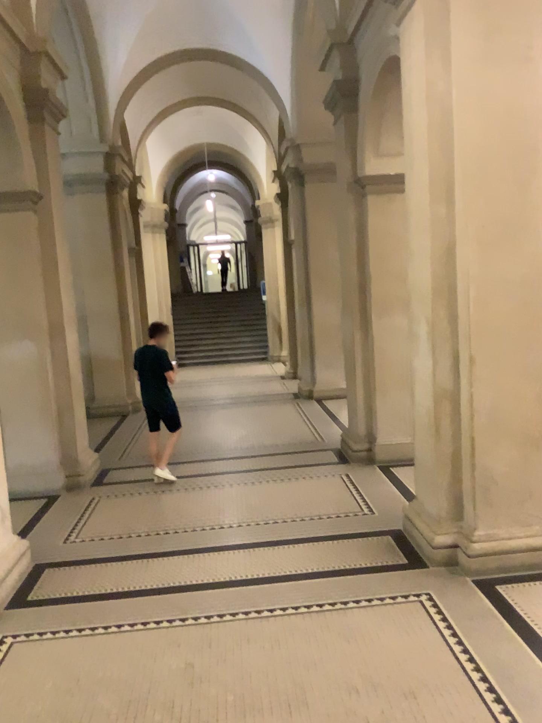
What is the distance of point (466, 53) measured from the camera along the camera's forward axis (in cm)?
384

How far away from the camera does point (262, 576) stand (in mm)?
4277

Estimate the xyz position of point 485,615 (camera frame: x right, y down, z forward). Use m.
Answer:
(1.28, 1.54, 3.59)

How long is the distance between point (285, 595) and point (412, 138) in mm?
3273

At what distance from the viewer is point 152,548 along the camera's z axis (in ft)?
15.8

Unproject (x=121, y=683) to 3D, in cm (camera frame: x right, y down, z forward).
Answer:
(-80, 172, 317)

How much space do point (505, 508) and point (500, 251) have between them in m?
1.76

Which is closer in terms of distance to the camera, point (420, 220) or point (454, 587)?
point (454, 587)

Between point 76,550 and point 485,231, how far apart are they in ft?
12.9

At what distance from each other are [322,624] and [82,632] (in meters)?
1.48

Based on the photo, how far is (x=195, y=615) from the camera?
12.5ft

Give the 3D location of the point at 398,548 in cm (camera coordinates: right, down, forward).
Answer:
(96, 143, 454)

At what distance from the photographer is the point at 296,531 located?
4934 millimetres

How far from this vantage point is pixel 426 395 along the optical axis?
14.5ft

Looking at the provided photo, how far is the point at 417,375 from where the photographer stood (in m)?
4.54

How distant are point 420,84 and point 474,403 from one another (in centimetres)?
223

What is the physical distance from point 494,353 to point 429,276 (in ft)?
2.28

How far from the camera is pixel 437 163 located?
4.08 m

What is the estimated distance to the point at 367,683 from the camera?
10.0 feet
